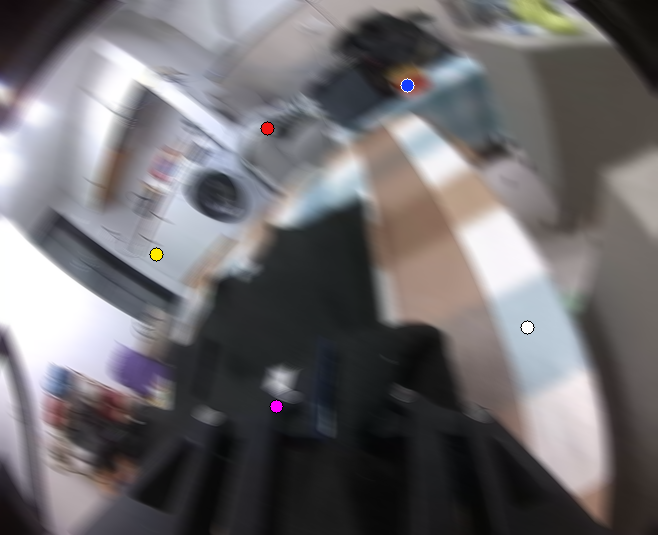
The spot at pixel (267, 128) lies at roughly 129.0 cm from the camera.
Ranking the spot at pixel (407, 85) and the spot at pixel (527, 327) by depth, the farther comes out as the spot at pixel (407, 85).
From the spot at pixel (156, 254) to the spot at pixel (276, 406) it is 312.6 cm.
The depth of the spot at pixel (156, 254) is 236.3 cm.
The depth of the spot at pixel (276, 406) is 7.2 cm.
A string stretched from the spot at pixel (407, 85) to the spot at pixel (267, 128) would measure 101.9 cm.
